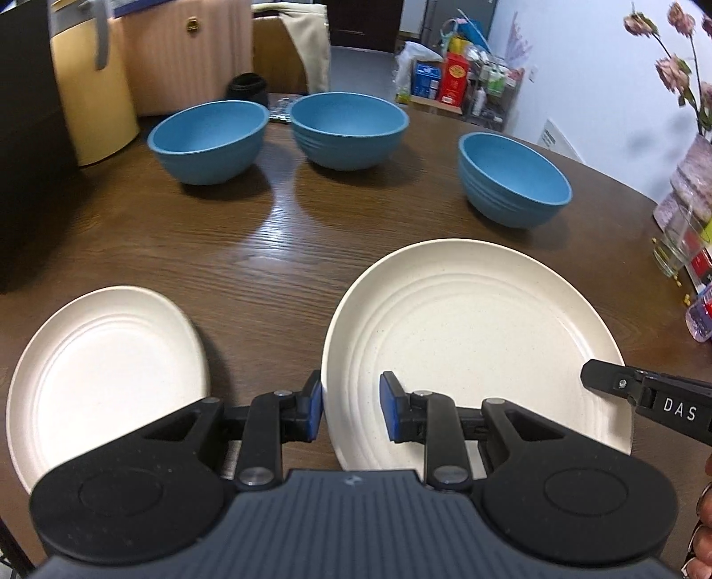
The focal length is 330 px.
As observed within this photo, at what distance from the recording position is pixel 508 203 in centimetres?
30.9

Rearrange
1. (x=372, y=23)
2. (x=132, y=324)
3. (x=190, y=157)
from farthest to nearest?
(x=372, y=23) → (x=190, y=157) → (x=132, y=324)

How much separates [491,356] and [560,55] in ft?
5.429

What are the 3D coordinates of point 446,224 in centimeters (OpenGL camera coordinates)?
(10.0, 8.2, -35.7)

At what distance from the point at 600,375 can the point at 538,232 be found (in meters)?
0.266

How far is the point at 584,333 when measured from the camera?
0.615 feet

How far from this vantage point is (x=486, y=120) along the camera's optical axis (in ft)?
5.752

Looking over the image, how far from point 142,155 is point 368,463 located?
517 millimetres

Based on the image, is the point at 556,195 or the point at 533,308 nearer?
the point at 533,308

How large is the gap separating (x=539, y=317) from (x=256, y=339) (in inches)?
8.16

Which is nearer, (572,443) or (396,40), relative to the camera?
(572,443)

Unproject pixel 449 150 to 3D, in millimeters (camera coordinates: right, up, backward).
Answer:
(144, 228, -468)

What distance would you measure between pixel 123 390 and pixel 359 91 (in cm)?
294.0

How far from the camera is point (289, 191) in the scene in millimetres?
363

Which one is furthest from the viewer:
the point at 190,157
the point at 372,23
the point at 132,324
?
the point at 372,23

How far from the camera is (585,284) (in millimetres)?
333

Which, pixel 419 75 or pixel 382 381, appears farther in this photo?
pixel 419 75

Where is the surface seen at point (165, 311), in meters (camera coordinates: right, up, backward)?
(-0.143, -0.010, -0.220)

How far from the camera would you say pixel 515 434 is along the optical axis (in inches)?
2.90

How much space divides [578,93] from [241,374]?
4.842ft

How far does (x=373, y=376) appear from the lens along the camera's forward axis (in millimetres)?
166

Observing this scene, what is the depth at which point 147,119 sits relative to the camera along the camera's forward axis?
475mm

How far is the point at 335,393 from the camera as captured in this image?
0.149m
